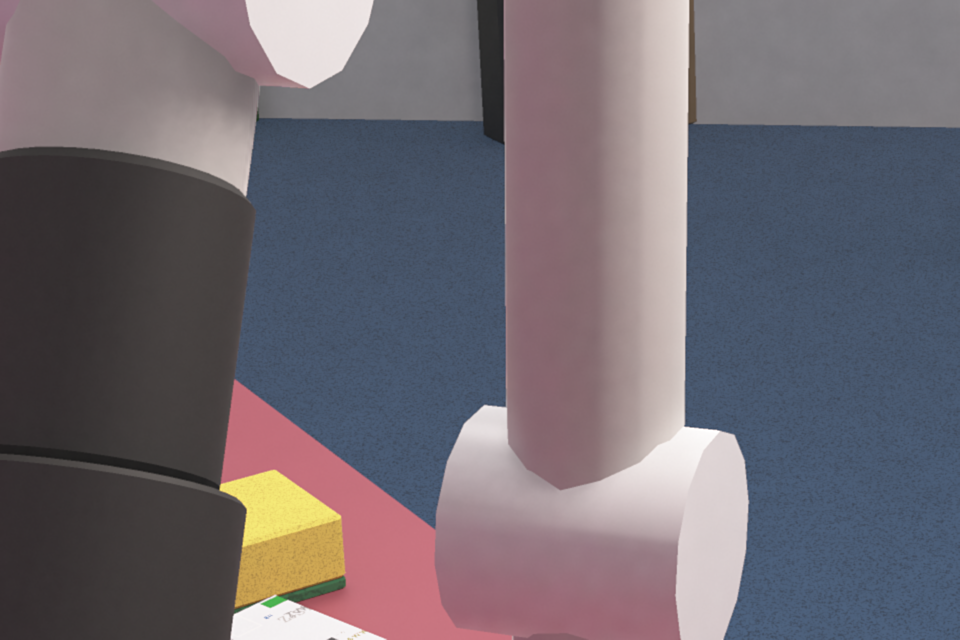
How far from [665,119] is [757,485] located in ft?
6.739

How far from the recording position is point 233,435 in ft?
5.022

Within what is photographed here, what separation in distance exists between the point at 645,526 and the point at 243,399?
0.712m

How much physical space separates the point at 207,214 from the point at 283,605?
24.67 inches

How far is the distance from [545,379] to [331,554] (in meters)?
0.436

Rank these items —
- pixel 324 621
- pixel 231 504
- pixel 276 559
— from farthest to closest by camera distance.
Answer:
pixel 276 559 → pixel 324 621 → pixel 231 504

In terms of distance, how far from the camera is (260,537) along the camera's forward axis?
1.300 m

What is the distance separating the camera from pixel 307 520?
4.314 ft

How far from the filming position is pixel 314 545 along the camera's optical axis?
1316mm

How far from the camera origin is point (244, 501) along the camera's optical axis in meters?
1.341

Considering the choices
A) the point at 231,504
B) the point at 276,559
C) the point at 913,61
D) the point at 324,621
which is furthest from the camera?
the point at 913,61

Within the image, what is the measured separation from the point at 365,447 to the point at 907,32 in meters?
1.459

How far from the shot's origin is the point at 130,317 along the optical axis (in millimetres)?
608

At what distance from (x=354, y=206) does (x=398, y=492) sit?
1065mm

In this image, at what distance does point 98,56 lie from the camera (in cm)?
62.1

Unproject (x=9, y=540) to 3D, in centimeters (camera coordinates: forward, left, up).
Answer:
(58.8, 10.4, -4.9)

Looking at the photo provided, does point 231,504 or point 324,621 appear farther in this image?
point 324,621

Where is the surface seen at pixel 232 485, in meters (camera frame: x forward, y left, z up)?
(1.360, 0.127, -0.085)

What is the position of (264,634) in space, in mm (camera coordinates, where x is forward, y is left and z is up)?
(1202, 97, -142)

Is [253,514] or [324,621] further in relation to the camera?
[253,514]

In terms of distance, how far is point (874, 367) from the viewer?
3227mm

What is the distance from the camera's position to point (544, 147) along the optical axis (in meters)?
0.888
